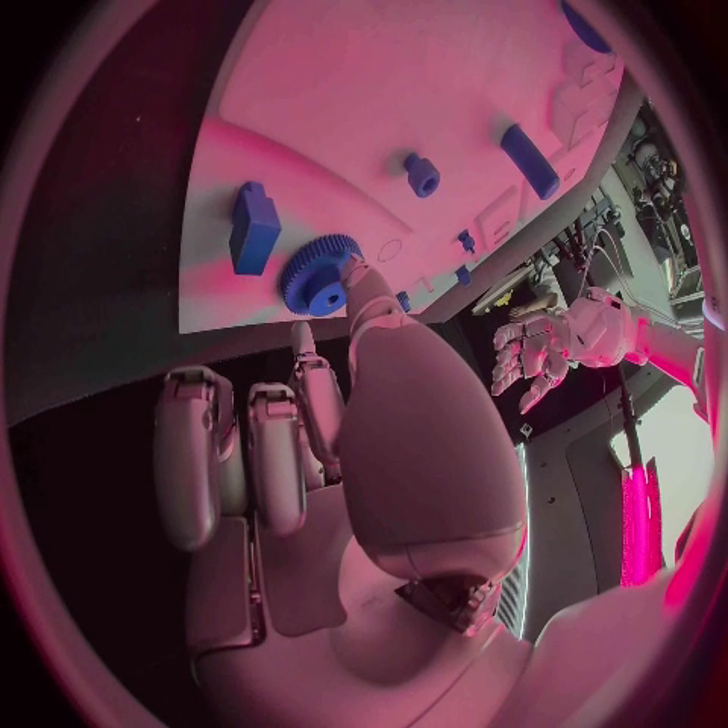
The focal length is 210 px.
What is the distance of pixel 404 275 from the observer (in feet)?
0.712

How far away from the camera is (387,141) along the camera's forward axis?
6.7 cm

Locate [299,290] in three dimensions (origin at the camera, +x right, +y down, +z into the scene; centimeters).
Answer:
(-3.7, -3.8, 12.3)

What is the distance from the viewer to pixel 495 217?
0.169m

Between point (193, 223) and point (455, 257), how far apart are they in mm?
274

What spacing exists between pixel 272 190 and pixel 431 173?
0.068m

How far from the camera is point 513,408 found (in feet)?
7.074

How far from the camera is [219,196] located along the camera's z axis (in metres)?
0.059

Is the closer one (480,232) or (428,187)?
(428,187)

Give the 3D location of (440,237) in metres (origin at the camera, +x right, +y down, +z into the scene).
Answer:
(0.081, -0.101, 0.179)

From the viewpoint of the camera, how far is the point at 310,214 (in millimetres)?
92

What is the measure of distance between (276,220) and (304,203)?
0.101 feet

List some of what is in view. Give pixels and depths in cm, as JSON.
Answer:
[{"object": "blue gear", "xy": [319, 273], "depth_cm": 12.0}, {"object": "blue block", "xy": [254, 228], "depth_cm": 5.8}]

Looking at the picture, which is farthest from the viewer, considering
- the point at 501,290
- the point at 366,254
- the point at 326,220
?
the point at 501,290

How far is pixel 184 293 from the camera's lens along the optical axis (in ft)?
0.280

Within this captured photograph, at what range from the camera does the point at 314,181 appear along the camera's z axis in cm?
7.7

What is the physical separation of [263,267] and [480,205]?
19.5cm
